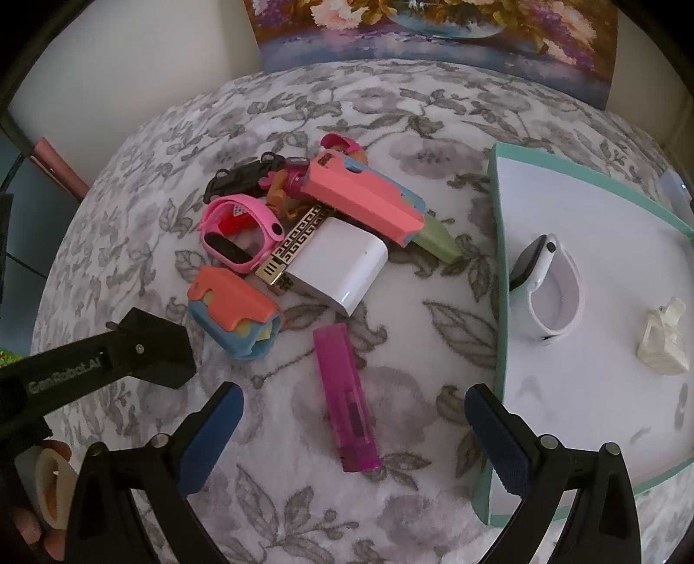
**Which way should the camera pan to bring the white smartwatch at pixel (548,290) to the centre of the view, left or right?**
right

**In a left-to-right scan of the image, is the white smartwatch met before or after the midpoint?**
after

